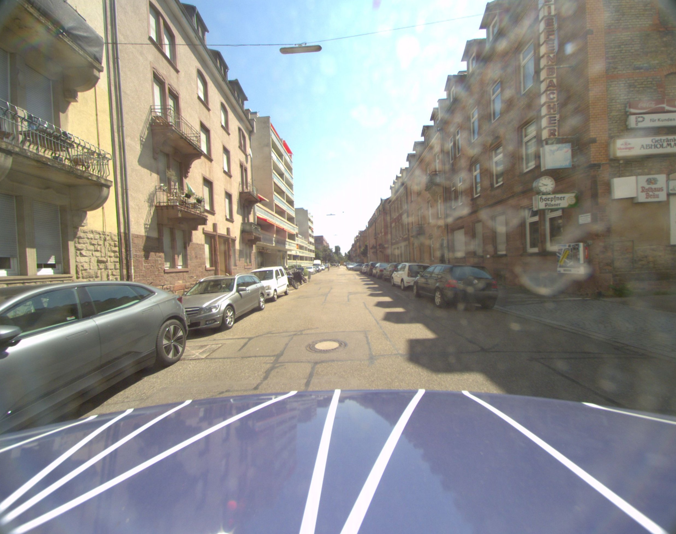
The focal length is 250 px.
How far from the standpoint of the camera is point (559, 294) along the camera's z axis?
30.3ft

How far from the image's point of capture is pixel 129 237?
9572 mm

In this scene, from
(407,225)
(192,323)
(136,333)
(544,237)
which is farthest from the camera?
(407,225)

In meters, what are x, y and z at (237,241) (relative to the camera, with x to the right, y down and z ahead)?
(-8.16, -2.06, 20.13)

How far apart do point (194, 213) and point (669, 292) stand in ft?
65.0

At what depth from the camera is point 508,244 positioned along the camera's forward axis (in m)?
12.0

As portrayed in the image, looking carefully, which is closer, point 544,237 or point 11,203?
point 11,203

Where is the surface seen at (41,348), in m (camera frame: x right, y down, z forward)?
(-2.91, 0.79, 2.43)

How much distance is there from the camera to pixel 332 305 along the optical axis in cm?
972

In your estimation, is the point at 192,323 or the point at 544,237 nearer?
the point at 192,323

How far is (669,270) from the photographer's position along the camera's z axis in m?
7.81

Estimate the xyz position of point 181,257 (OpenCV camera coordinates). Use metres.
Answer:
(-8.21, -0.49, 13.00)

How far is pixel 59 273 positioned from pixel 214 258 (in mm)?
8859

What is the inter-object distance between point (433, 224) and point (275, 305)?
17123mm

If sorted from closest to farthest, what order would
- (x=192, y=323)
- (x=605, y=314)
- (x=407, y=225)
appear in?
1. (x=192, y=323)
2. (x=605, y=314)
3. (x=407, y=225)

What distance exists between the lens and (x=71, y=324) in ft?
9.33

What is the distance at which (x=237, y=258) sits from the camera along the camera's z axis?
65.6 ft

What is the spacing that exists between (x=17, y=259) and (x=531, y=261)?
16.9 m

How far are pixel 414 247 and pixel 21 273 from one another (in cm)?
2919

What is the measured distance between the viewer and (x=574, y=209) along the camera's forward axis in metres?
8.25

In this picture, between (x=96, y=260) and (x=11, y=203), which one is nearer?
(x=11, y=203)

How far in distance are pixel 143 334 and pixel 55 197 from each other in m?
6.86

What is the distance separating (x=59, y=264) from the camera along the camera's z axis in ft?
23.8
